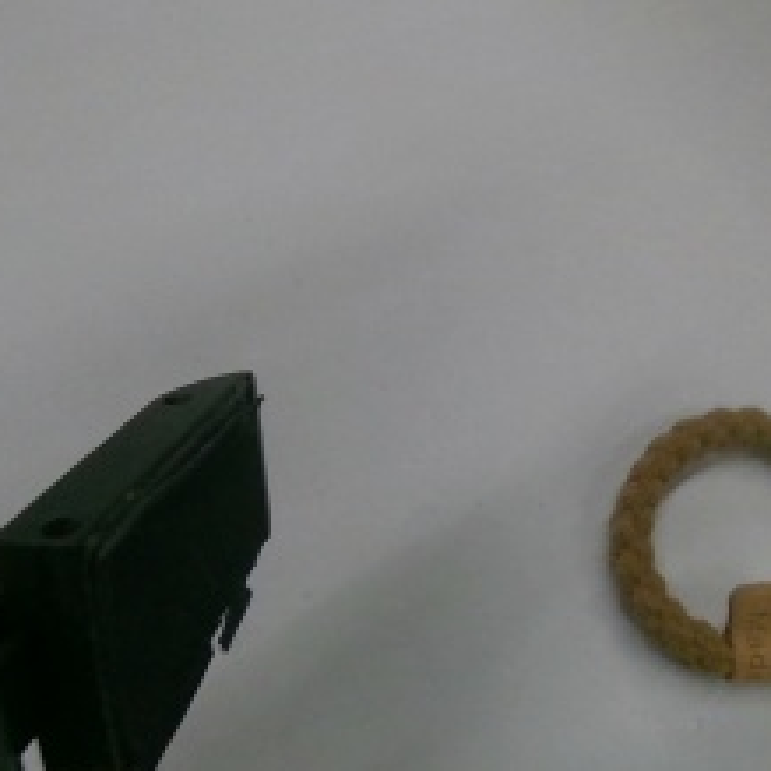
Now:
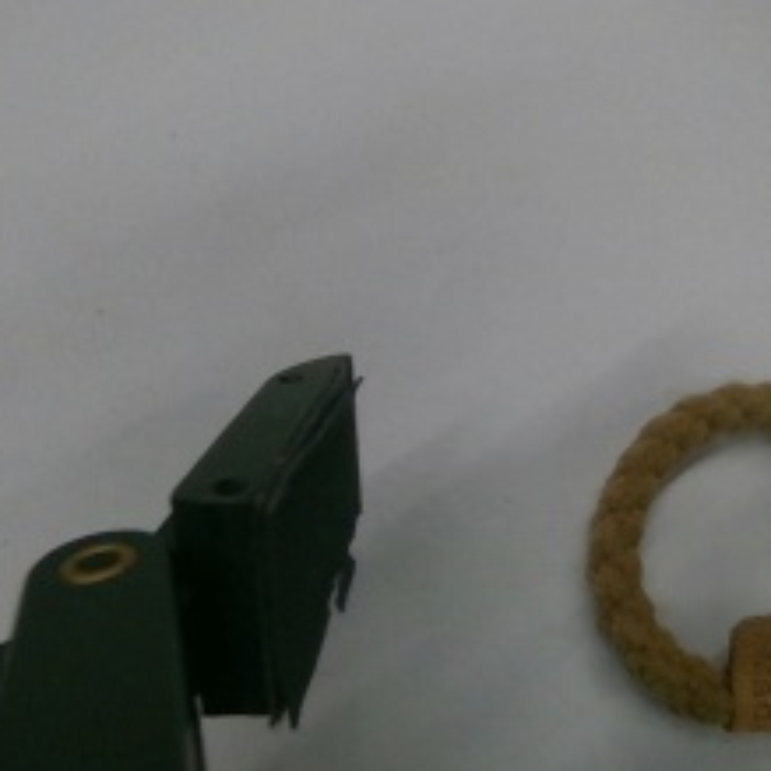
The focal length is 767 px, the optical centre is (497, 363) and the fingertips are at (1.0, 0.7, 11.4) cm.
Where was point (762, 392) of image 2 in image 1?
[742, 415]
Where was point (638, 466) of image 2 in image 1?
[647, 473]
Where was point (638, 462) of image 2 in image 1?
[647, 471]
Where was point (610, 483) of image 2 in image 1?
[625, 487]
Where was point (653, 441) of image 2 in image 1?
[658, 454]
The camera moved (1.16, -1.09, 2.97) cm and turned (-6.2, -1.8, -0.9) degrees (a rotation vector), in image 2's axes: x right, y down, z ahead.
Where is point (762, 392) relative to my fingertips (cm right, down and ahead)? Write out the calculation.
Same point in image 1: (742, 415)
Lens distortion: small
With the camera's turn undone = (742, 415) rotated by (6.2, 1.8, 0.9) degrees = (768, 336)
Shift in y = 336 − 392 = -56 px
Pixels from centre = 336 − 363 = -27 px
Depth = (focal length × move down − pixels from centre × move ahead) / shift = (767 × (-1.09) − (-27) × 2.97) / (-56) = (-836.03 − (-80.19)) / (-56) = -755.84 / (-56) = 13.5 cm
Right of the camera = (x − centre x) × depth / focal length = (762 − 497) × 13.5 / 767 = 4.7 cm
Down from the camera = (y − centre y) × depth / focal length = (392 − 363) × 13.5 / 767 = 0.5 cm
Offset = (right, down, depth) − fingertips = (4.7, 0.5, 13.5) − (1.0, 0.7, 11.4) = (3.7, -0.2, 2.1) cm
Would closing now pinch that exact spot? no
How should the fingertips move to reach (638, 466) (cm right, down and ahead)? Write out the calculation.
Same point in image 1: (647, 473)
Lens distortion: small
With the camera's turn undone = (647, 473) rotated by (6.2, 1.8, 0.9) degrees = (670, 392)
Shift in y = 392 − 466 = -74 px
Pixels from centre = 392 − 363 = 29 px
Depth = (focal length × move down − pixels from centre × move ahead) / shift = (767 × (-1.09) − 29 × 2.97) / (-74) = (-836.03 − 86.13) / (-74) = -922.16 / (-74) = 12.5 cm
Right of the camera = (x − centre x) × depth / focal length = (638 − 497) × 12.5 / 767 = 2.3 cm
Down from the camera = (y − centre y) × depth / focal length = (466 − 363) × 12.5 / 767 = 1.7 cm
Offset = (right, down, depth) − fingertips = (2.3, 1.7, 12.5) − (1.0, 0.7, 11.4) = (1.3, 1.0, 1.1) cm
Would closing now pinch that exact spot? maybe
